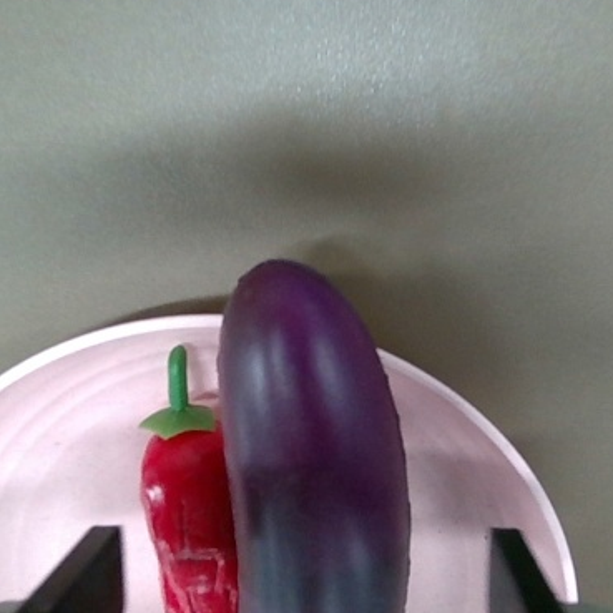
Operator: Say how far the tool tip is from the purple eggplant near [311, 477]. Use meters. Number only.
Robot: 0.056
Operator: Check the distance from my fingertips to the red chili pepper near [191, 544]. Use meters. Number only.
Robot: 0.029
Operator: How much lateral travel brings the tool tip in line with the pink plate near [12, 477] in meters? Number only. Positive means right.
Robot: -0.085
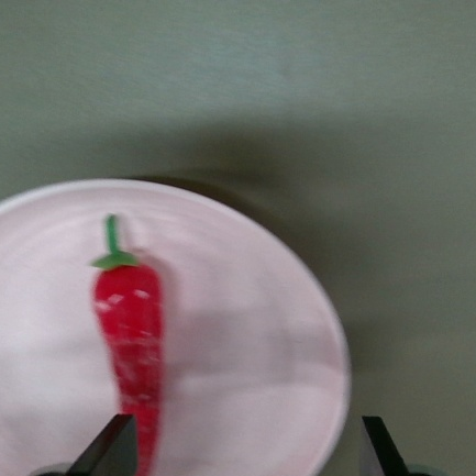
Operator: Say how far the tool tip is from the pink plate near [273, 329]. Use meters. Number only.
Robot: 0.051
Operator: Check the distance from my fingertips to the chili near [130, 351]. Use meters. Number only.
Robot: 0.066
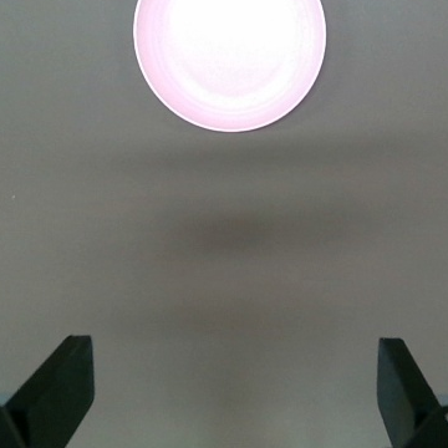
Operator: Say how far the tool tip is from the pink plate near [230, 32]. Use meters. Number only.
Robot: 0.398
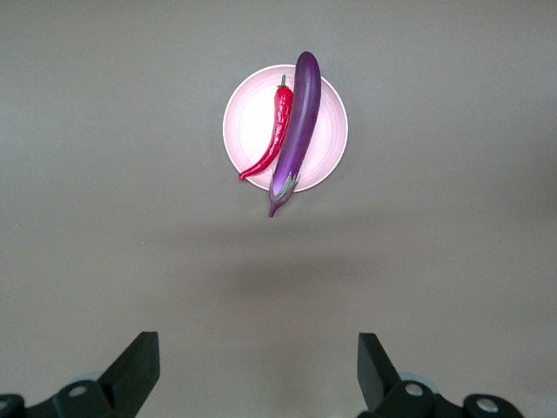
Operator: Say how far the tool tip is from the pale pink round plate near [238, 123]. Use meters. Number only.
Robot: 0.435
